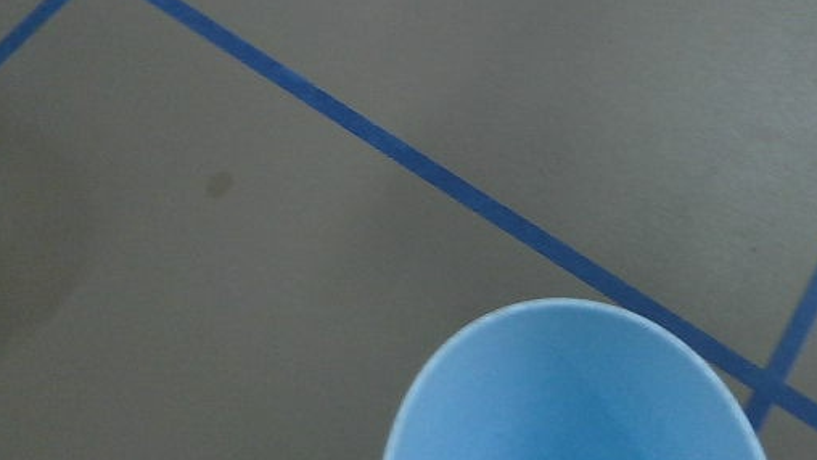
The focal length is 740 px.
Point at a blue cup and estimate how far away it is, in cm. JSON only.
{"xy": [582, 378], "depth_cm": 15.7}
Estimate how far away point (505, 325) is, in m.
0.145
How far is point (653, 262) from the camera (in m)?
0.341
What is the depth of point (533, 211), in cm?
34.7
